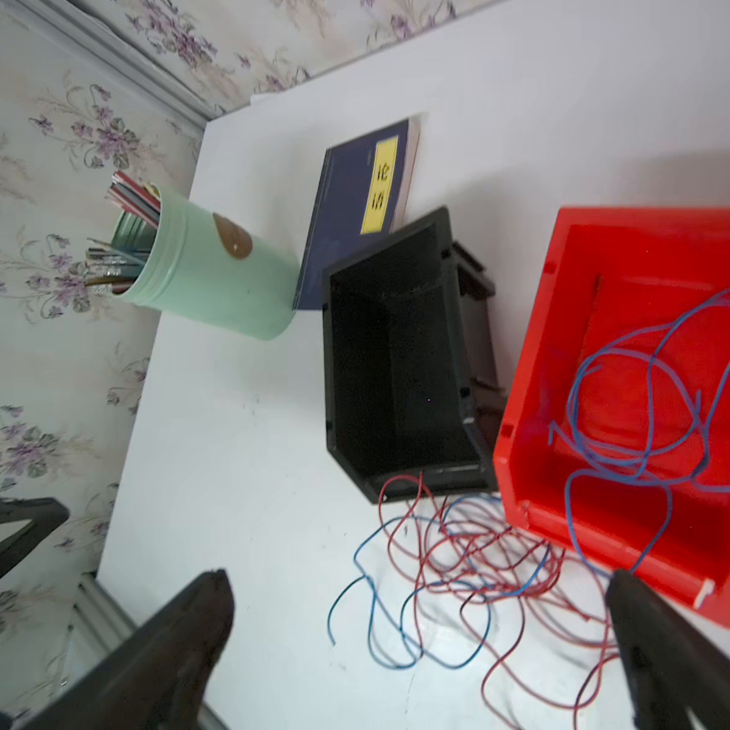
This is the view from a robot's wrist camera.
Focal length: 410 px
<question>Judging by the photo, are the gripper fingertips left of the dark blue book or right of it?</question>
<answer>right</answer>
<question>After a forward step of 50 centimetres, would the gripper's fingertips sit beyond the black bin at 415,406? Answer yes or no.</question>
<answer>yes</answer>
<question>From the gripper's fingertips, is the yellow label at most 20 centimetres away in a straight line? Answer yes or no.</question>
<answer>no</answer>
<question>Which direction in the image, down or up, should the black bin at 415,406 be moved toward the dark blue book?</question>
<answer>up</answer>
